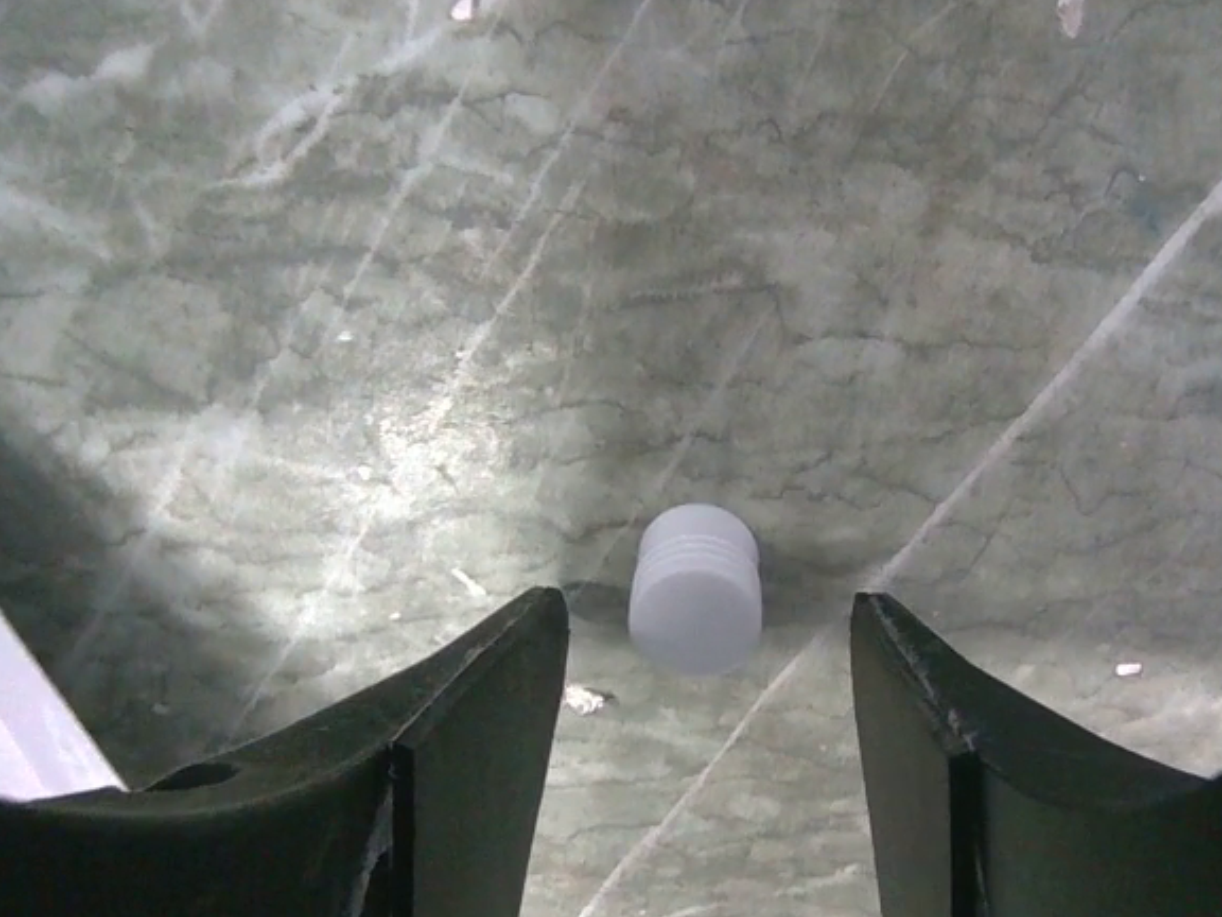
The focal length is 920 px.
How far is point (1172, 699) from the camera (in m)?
0.169
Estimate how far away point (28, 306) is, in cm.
13.3
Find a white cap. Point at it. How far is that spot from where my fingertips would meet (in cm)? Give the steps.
Where the fingertips would meet: at (708, 612), depth ~ 14.9 cm
White cap: at (692, 601), depth ~ 13.6 cm
Forward = object depth - fingertip depth = 13.6 - 14.9 = -1.3 cm
Right of the fingertips ~ -0.2 cm
Down from the fingertips ~ -0.3 cm
Total distance = sqrt(forward**2 + right**2 + down**2) = sqrt((-1.3)**2 + (-0.2)**2 + (-0.3)**2) = 1.3 cm
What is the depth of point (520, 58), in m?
0.121
